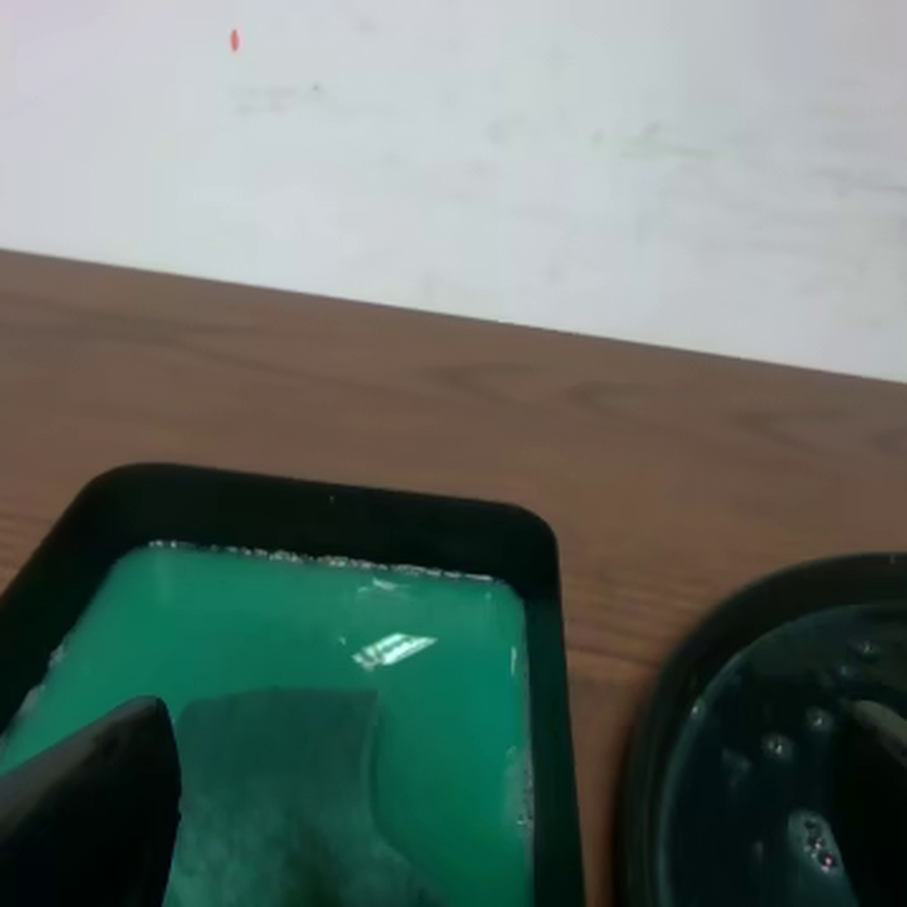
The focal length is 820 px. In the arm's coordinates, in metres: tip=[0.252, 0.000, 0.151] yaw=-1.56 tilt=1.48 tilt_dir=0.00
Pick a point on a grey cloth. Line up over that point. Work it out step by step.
Grey cloth: pixel (283, 845)
Where the gripper would land: below the picture
Offset right in the picture ≈ -0.039 m
Offset up in the picture ≈ 0.068 m
Picture right, in the arm's axes = (cos(yaw), sin(yaw)) = (cos(-1.56), sin(-1.56)) = (0.011, -1.000)
Picture up, in the arm's axes = (-sin(yaw), cos(yaw)) = (1.000, 0.011)
Move = offset right · picture right + offset up · picture up = -0.039 · (0.011, -1.000) + 0.068 · (1.000, 0.011) = (0.068, 0.040) m
New position = tip + move = (0.252, 0.000) + (0.068, 0.040) = (0.320, 0.040) m
Length of the move = √(0.068² + 0.040²) = 0.079 m
Lined up already (within 0.02 m)? 0.079 ≥ 0.02, so no
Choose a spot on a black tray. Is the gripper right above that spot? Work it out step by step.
Black tray: pixel (154, 502)
Where the gripper would land: below the picture
Offset right in the picture ≈ -0.123 m
Offset up in the picture ≈ 0.207 m
Picture right, in the arm's axes = (cos(yaw), sin(yaw)) = (cos(-1.56), sin(-1.56)) = (0.011, -1.000)
Picture up, in the arm's axes = (-sin(yaw), cos(yaw)) = (1.000, 0.011)
Move = offset right · picture right + offset up · picture up = -0.123 · (0.011, -1.000) + 0.207 · (1.000, 0.011) = (0.206, 0.125) m
New position = tip + move = (0.252, 0.000) + (0.206, 0.125) = (0.458, 0.125) m
Length of the move = √(0.206² + 0.125²) = 0.241 m
Lined up (within 0.02 m)? 0.241 ≥ 0.02, so no
